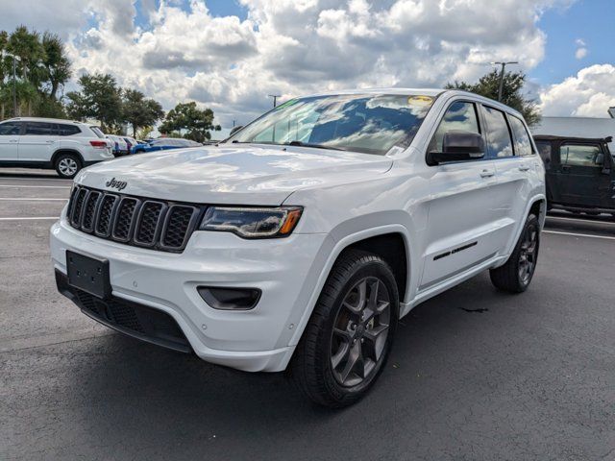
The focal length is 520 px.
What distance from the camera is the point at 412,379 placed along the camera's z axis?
3.20m

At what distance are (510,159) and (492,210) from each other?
68 centimetres

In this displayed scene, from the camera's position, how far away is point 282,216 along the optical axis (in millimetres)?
2316

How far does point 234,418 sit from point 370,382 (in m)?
0.78

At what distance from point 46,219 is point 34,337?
4949mm

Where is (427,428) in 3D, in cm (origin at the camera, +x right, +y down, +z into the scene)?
(61, 102, 266)

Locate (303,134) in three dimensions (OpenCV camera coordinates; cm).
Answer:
(-3, -67, 365)

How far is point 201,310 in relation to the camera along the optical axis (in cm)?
227

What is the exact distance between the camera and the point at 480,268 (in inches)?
165

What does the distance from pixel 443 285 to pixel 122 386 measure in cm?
217

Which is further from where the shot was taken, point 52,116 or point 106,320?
point 52,116

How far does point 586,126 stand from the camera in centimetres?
4772

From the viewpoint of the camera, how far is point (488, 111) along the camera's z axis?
14.6ft

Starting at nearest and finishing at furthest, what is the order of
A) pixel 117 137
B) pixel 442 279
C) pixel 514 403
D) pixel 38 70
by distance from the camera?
pixel 514 403 < pixel 442 279 < pixel 117 137 < pixel 38 70

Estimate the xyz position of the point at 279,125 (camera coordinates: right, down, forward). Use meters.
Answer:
(-0.22, -0.81, 4.01)

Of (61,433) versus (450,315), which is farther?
(450,315)

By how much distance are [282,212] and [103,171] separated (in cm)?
114

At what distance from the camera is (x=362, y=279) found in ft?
8.87

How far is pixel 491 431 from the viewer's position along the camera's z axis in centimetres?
266

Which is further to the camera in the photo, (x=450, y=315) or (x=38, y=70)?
(x=38, y=70)

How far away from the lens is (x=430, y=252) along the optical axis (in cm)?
328

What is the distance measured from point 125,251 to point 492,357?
2548mm

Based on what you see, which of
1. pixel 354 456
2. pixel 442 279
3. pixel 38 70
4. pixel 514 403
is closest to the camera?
pixel 354 456
